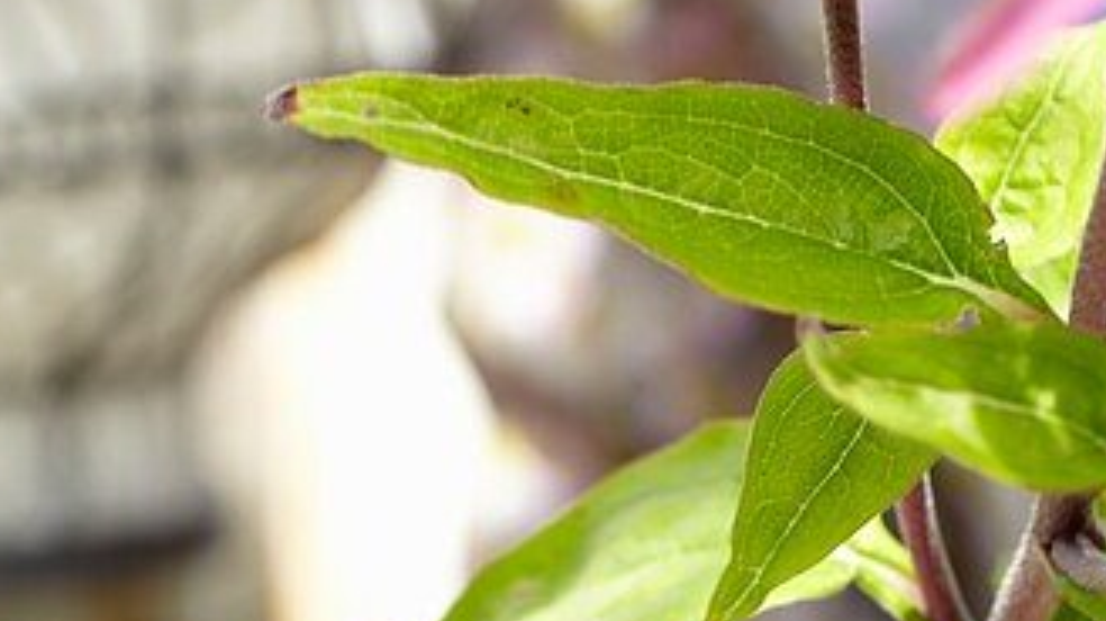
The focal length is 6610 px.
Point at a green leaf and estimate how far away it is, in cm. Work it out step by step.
Position in the image: (699, 183)
Opposite edges: (281, 92), (1003, 258)
Apparent span = √((1003 − 281)² + (258 − 92)²) = 741 px
Real span ≈ 7.8 cm
Distance = focal length × real span / apparent span = 6610 × 7.8 / 741 = 69.6 cm
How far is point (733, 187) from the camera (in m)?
0.701
